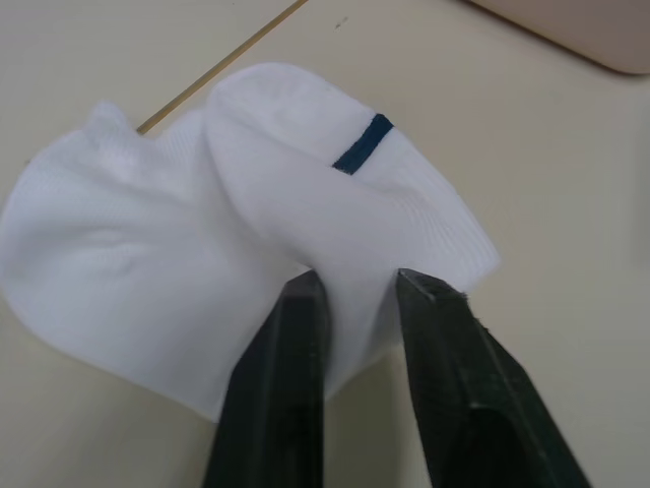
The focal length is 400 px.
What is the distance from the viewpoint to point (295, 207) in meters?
0.10

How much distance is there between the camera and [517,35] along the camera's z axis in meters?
0.23

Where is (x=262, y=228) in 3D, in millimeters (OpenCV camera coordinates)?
(-16, -4, 104)

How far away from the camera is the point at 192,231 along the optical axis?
0.390 ft

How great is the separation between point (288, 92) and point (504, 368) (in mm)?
120

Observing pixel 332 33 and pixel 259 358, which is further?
pixel 332 33

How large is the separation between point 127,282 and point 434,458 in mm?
91

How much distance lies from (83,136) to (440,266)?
0.12m

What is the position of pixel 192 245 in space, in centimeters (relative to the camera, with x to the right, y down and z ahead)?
(-3.9, 0.1, 11.7)

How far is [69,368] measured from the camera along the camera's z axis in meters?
0.11

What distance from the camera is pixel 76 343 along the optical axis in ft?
0.35

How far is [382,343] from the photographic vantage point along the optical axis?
91mm

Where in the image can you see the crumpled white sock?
(245, 255)

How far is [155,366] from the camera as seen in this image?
0.347ft

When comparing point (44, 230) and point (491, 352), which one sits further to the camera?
point (44, 230)

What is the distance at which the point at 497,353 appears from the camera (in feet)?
0.21

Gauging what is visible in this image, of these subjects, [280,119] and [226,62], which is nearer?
[280,119]

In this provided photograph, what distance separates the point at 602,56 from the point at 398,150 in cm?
14.7
